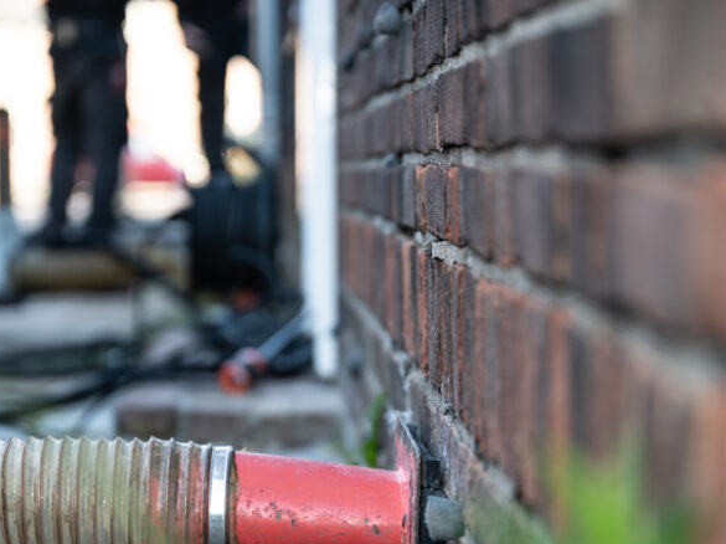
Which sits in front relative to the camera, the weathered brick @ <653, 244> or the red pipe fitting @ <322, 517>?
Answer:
weathered brick
